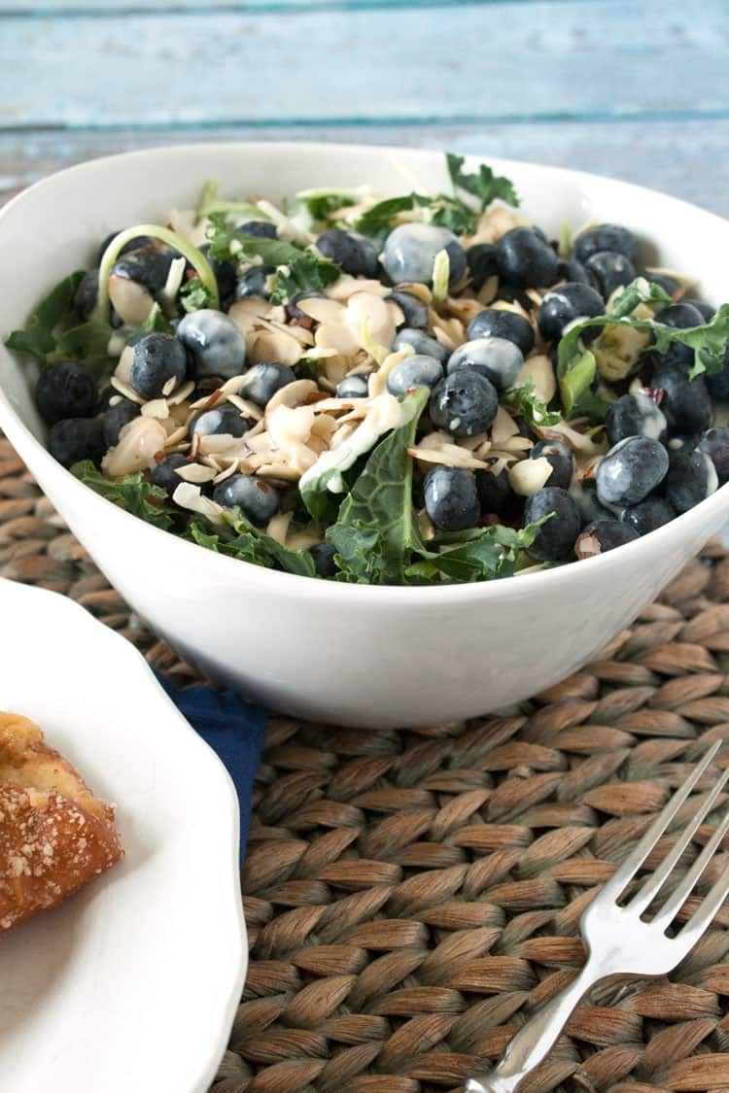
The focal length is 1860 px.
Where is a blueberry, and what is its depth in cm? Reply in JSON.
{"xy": [421, 253], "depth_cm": 44.5}
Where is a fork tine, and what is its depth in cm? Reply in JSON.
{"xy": [653, 832], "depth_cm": 39.6}
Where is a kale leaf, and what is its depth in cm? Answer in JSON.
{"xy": [381, 507], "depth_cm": 39.0}
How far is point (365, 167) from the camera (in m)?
0.51
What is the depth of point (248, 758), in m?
0.41
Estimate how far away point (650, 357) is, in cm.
44.1
